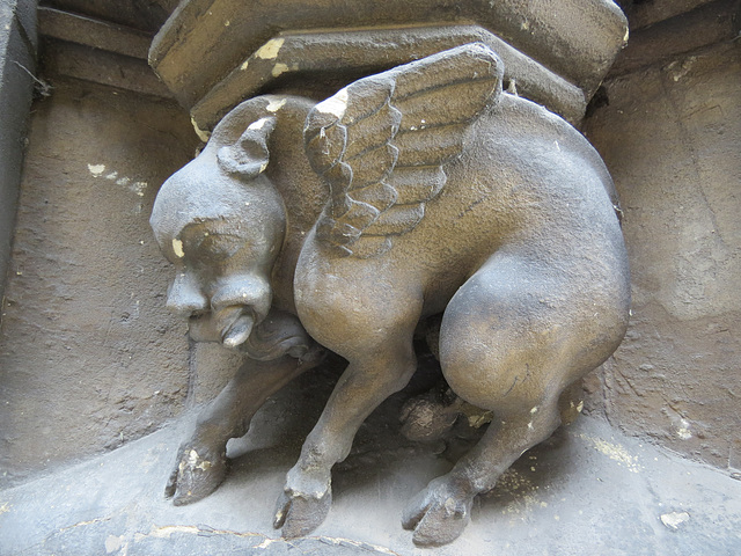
Q1. As seen in the photo, which lies farther from the camera: pixel (x=666, y=198) or pixel (x=430, y=4)?
A1. pixel (x=666, y=198)

Q2. Along the viewing direction, how far away is the carved stone sculpture, in cm?
A2. 77.2 cm

Q3. Please compute the straight-line distance between the carved stone sculpture @ (x=395, y=263) and pixel (x=556, y=456). Measure in cm.
A3. 29.9 cm

Q4. Pixel (x=556, y=456) is how far from the camera, in cm?
A4. 88.1 cm

